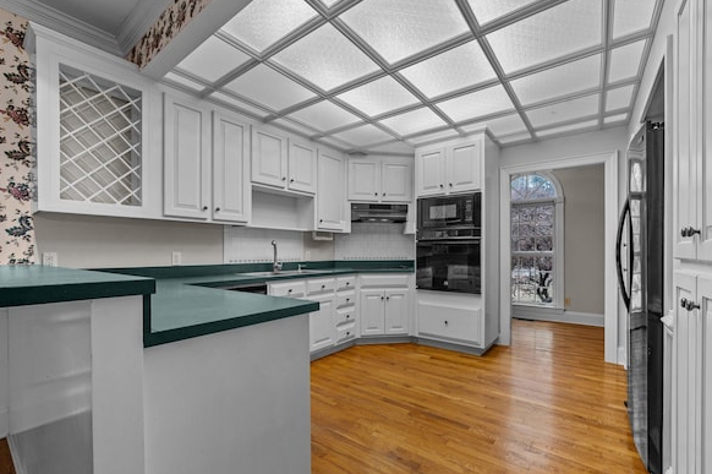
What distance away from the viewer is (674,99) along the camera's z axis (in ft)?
4.13

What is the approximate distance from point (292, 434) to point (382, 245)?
3.42 metres

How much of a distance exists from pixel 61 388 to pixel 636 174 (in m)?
2.67

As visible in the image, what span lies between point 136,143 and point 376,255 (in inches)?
116

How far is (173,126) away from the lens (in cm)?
263

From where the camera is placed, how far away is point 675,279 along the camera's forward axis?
1.17 meters

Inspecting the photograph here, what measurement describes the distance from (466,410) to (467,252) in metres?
1.73

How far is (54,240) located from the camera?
7.48ft

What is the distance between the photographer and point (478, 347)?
347 centimetres

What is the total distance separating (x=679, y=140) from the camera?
3.68 feet

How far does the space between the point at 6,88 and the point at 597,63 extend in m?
3.78

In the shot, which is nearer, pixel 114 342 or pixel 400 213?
pixel 114 342

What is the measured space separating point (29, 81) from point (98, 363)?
95.3 inches

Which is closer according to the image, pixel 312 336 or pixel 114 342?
pixel 114 342

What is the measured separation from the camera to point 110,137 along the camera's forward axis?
7.74ft

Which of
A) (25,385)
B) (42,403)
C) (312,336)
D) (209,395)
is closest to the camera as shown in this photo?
(209,395)

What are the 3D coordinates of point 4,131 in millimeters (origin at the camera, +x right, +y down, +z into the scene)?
(-2105, -628, 2112)

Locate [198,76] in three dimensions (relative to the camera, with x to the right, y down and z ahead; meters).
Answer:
(-1.14, -1.17, 2.52)

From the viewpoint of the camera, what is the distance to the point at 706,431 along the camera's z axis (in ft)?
2.68

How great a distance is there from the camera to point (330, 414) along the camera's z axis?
7.39ft

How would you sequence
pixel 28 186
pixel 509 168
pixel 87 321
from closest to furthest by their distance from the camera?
pixel 87 321 → pixel 28 186 → pixel 509 168

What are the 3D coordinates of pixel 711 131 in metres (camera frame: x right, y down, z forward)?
(0.91, -0.27, 0.82)

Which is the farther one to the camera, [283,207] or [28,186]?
[283,207]
